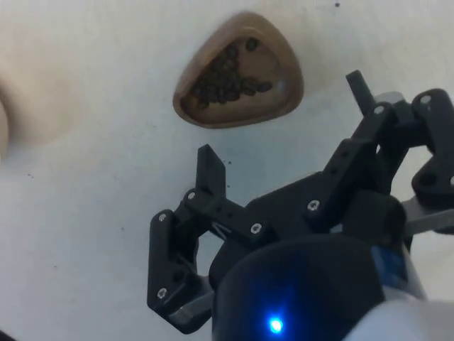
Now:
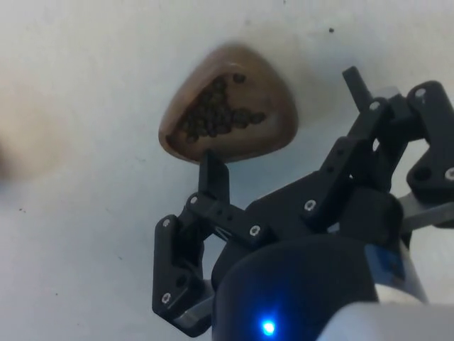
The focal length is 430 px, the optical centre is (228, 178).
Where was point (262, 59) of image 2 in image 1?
[273, 29]
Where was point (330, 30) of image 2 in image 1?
[336, 4]
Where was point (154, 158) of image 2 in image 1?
[164, 125]
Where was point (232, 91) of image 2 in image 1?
[243, 59]
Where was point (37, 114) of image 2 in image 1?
[57, 76]
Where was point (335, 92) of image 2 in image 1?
[337, 64]
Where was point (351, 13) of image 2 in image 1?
out of view
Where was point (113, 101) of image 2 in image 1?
[131, 65]
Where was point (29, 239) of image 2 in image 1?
[33, 206]
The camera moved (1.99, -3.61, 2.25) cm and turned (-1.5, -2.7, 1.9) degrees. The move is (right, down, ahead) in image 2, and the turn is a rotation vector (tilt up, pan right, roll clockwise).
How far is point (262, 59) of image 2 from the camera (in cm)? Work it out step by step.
Same point in image 1: (273, 29)
Lens distortion: small
Without the rotation = (273, 29) rotated by (1.5, 2.7, -1.9) degrees = (289, 14)
Parallax in y = 14 - 59 = -45 px
Pixels from centre = 14 - 178 = -164 px
Depth = (focal length * move down - pixels from centre * move ahead) / parallax = (430 * (-3.61) - (-164) * 2.25) / (-45) = (-1552.3 - (-369)) / (-45) = -1183.3 / (-45) = 26.3 cm
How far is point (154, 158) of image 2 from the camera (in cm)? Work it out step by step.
Same point in image 1: (164, 125)
Lens distortion: small
Without the rotation = (164, 125) rotated by (1.5, 2.7, -1.9) degrees = (182, 116)
Parallax in y = 116 - 158 = -42 px
Pixels from centre = 116 - 178 = -62 px
Depth = (focal length * move down - pixels from centre * move ahead) / parallax = (430 * (-3.61) - (-62) * 2.25) / (-42) = (-1552.3 - (-139.5)) / (-42) = -1412.8 / (-42) = 33.6 cm
